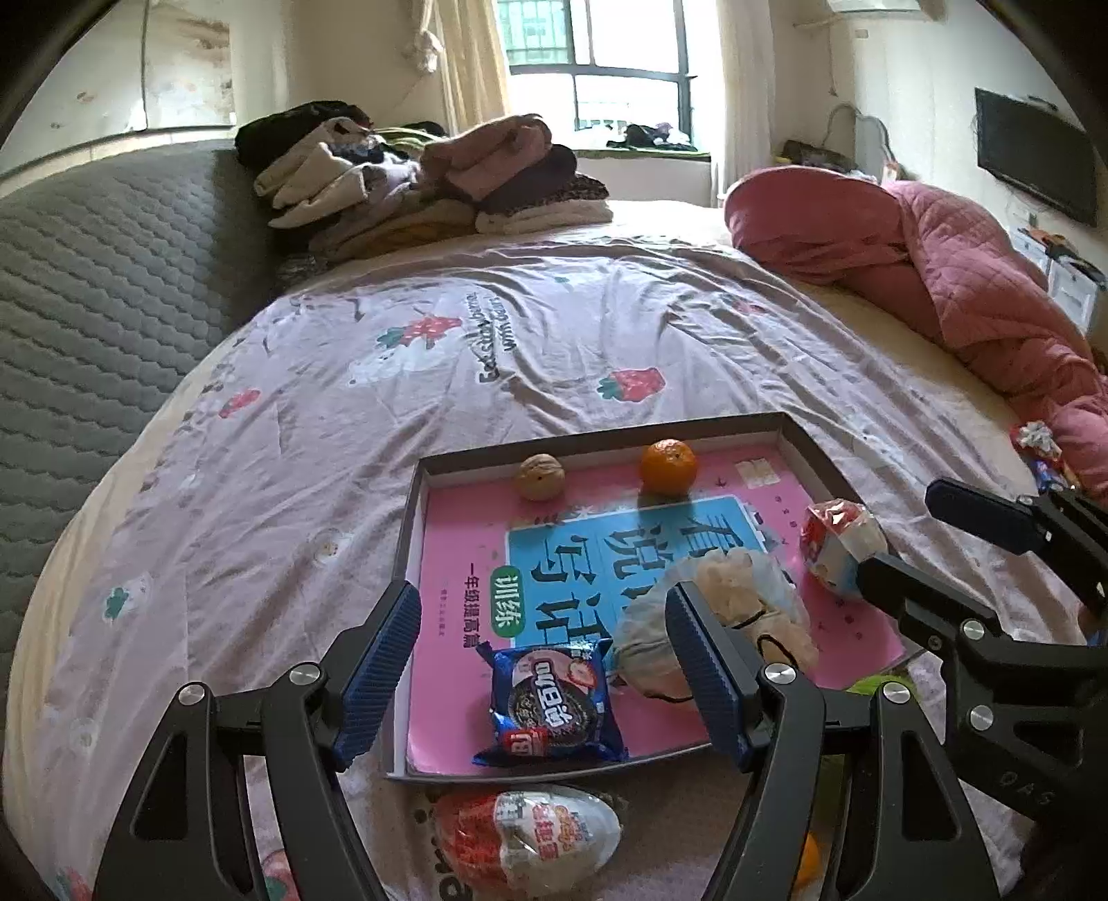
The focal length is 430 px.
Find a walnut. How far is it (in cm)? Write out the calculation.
Pixel: (539, 477)
Opposite edges: (514, 477), (565, 477)
Size in pixels = 565 − 514 = 51 px
Physical size ≈ 3.6 cm
Distance = focal length × physical size / size in pixels = 430 × 3.6 / 51 = 30.4 cm
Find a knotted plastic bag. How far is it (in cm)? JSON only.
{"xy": [735, 610], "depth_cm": 17.8}
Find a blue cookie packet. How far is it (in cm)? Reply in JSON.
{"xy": [551, 704], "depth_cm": 17.3}
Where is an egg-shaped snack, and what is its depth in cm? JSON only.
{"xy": [842, 548], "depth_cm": 19.2}
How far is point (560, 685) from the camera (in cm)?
18.0
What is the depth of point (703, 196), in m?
2.322
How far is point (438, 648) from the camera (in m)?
0.223
